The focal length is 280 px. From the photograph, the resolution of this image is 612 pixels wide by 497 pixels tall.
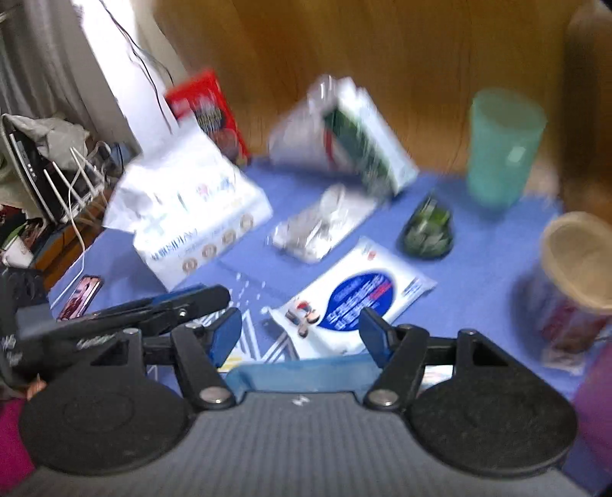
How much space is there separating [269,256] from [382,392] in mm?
241

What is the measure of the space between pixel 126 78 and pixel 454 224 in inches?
31.63

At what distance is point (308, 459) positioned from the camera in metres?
0.039

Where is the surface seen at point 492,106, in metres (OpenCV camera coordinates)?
(0.200, -0.143, 0.218)

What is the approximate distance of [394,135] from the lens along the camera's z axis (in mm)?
394

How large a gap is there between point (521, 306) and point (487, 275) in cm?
4.0

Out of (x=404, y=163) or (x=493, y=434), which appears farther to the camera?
(x=404, y=163)

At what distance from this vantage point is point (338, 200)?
313 mm

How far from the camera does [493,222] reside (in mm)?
232

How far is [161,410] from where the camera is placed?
0.048 meters

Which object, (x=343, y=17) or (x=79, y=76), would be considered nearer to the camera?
(x=343, y=17)

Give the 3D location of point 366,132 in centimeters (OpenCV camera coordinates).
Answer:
(7.3, -11.9, 28.0)

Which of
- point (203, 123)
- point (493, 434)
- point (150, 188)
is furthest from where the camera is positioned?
point (203, 123)

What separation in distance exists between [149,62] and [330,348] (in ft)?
2.677

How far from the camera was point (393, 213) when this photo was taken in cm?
28.9

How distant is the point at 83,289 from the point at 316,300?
37.6 centimetres

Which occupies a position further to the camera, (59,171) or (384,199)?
(59,171)

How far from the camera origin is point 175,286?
297 millimetres

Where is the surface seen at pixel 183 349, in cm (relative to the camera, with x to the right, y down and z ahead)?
(-3.4, 3.1, 7.6)

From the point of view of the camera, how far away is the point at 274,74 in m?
0.452

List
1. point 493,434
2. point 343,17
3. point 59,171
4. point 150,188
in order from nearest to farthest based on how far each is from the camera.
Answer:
1. point 493,434
2. point 150,188
3. point 343,17
4. point 59,171

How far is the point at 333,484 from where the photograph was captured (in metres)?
0.033

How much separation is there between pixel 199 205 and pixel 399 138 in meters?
0.301
